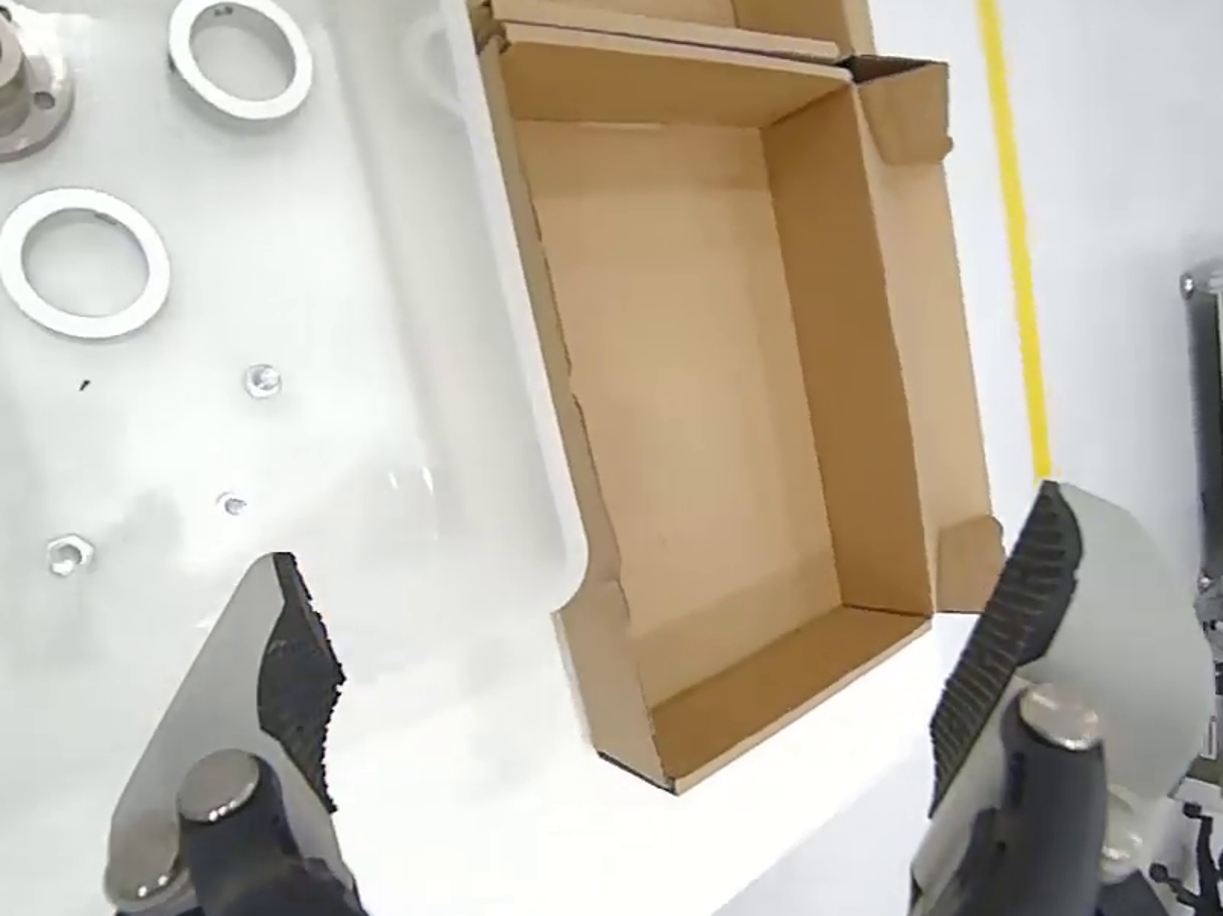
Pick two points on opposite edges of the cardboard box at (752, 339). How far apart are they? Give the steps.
Real size ≈ 32.7 cm
Edge pixels: (710, 45), (805, 708)
Size in the image = sqrt((805 - 710)^2 + (708 - 45)^2) = 670 px
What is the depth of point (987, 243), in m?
1.86
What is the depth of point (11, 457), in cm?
24.1
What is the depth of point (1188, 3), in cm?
257.7
